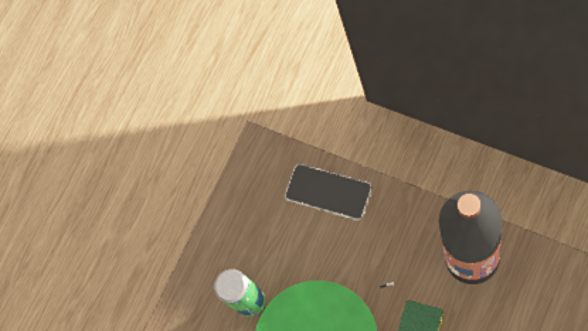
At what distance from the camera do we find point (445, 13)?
1749 mm

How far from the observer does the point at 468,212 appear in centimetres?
124.7

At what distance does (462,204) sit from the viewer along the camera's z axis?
125.2 centimetres

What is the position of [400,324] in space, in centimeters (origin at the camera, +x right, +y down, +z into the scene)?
(17.0, 25.4, 149.8)

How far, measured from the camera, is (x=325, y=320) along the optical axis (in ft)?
5.080

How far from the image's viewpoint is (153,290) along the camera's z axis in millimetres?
2351

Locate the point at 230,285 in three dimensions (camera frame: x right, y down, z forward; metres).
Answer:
(-0.098, 0.185, 1.464)

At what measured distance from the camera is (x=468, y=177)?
2288 millimetres

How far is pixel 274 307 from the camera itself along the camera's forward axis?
1.562 metres

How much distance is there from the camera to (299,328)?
1552 mm
